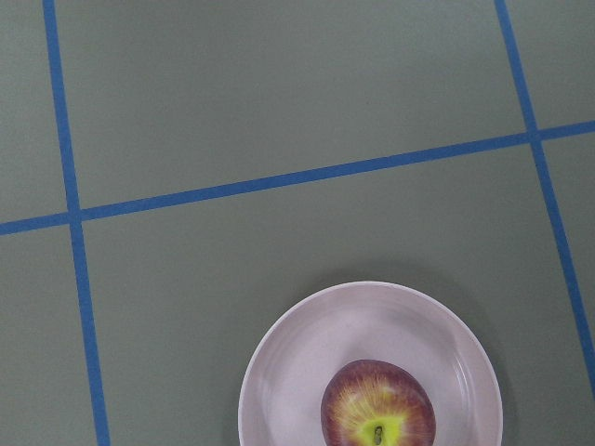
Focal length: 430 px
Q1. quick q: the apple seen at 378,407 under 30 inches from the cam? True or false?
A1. true

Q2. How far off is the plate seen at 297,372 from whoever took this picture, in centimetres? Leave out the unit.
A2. 34.7

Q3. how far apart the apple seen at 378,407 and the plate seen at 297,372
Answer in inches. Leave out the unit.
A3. 3.4

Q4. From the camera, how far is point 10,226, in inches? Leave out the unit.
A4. 14.2

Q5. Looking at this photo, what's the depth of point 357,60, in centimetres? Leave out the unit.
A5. 38.5

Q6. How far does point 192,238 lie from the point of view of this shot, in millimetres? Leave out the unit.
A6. 363

